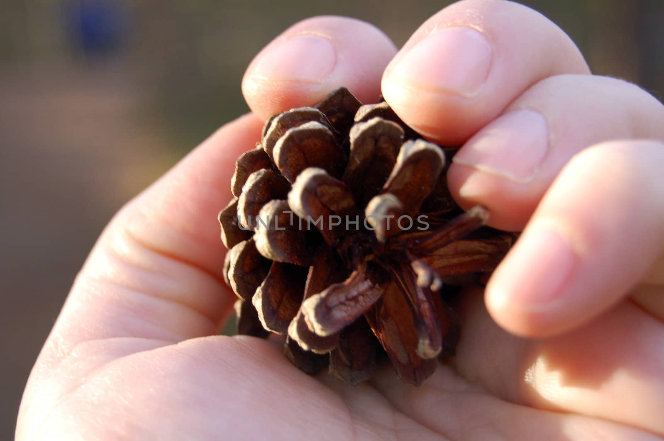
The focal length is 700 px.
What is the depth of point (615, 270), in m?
0.082
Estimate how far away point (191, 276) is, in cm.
13.1
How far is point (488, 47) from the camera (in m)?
0.101
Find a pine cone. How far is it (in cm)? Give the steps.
Pixel: (350, 241)
Endpoints: (289, 111), (418, 384)
Apparent size = √((418 - 289)² + (384 - 111)²) = 302 px
Real size ≈ 4.0 cm
Distance = focal length · real size / apparent size = 700 · 4.0 / 302 = 9.3 cm
